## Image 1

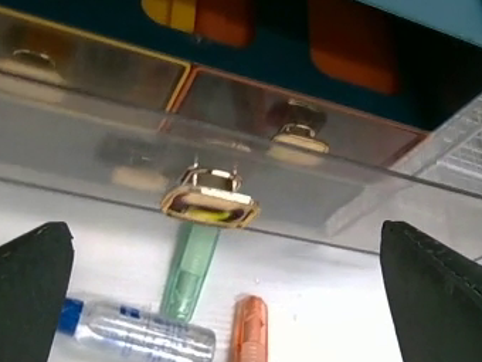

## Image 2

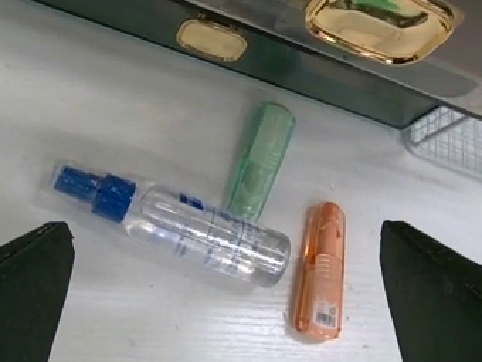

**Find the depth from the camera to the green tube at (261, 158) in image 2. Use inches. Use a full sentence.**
From the lens, the green tube at (261, 158) in image 2 is about 13.3in away.

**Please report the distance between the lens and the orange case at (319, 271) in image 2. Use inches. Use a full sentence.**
The orange case at (319, 271) in image 2 is at a depth of 12.9in.

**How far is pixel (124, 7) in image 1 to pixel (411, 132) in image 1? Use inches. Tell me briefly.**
Straight-line distance, pixel (124, 7) in image 1 to pixel (411, 132) in image 1: 7.8in.

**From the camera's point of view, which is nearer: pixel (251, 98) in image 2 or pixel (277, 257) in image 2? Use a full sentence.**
In the comparison between pixel (251, 98) in image 2 and pixel (277, 257) in image 2, the closer to the camera is pixel (277, 257) in image 2.

